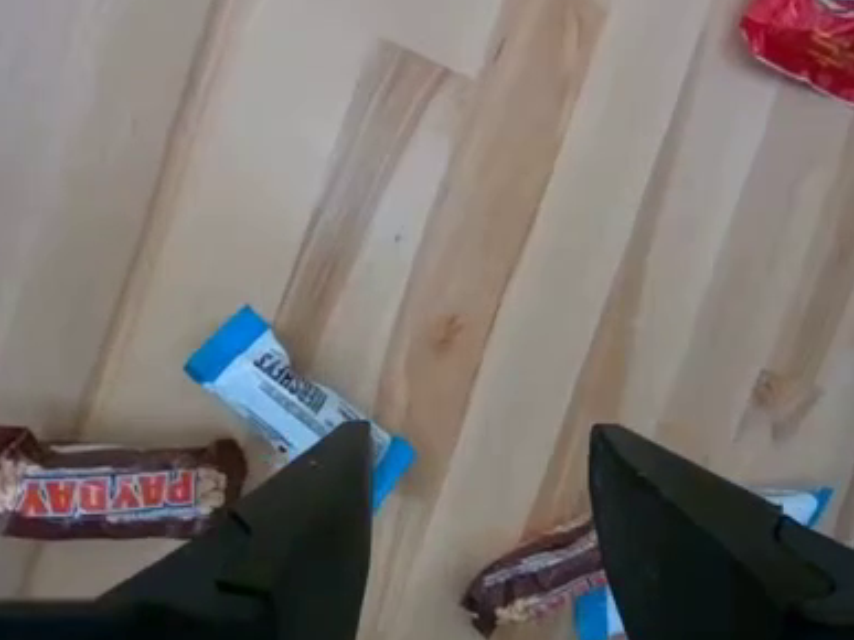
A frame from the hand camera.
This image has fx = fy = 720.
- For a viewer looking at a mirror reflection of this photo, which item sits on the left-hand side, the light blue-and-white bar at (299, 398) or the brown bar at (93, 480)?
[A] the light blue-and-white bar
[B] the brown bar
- A
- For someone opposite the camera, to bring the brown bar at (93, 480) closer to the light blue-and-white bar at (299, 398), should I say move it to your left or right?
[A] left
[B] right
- A
